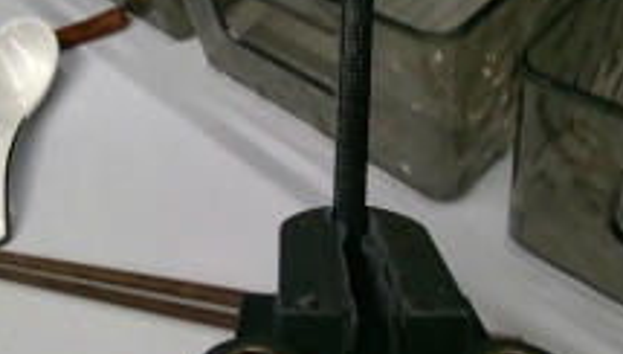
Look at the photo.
Guess how far the spot at pixel (233, 248) is from the lens.
Answer: about 23.7 centimeters
Guess how far the spot at pixel (392, 332) is from the lens.
Answer: about 7.3 centimeters
Guess how far the spot at pixel (218, 256) is from the lens.
Answer: about 23.6 centimeters
Guess how far the spot at pixel (62, 126) is from the lens.
Answer: about 30.4 centimeters
